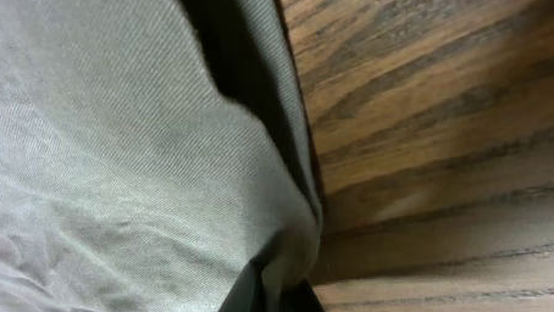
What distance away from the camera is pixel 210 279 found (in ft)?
0.355

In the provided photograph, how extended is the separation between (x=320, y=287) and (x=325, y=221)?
26 millimetres

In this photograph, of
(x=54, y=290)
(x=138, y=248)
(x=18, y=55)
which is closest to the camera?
(x=18, y=55)

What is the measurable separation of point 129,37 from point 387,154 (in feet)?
0.163

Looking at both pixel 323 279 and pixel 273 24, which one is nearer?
pixel 273 24

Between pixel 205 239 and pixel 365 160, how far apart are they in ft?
0.158

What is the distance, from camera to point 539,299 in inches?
2.81

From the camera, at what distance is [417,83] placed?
0.055 metres

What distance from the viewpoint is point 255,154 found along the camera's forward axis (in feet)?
0.244

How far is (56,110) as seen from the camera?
0.299 feet

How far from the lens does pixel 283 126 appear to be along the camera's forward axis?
2.76 inches

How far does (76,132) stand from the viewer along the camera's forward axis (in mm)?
92

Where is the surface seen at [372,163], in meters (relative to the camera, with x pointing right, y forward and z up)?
(0.016, 0.068, -0.001)

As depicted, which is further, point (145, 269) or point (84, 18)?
point (145, 269)

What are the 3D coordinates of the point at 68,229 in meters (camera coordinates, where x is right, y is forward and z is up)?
(-0.067, 0.126, -0.024)

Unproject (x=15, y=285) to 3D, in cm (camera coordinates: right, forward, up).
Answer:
(-12.0, 18.1, -6.0)

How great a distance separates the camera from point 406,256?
79 mm

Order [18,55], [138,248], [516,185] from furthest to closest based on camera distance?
[138,248] → [18,55] → [516,185]

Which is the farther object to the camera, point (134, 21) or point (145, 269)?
point (145, 269)

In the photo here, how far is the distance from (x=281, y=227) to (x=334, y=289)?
0.086 feet

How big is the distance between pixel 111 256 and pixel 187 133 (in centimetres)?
6.8

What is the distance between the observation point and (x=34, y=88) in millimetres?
90

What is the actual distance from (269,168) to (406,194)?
25mm
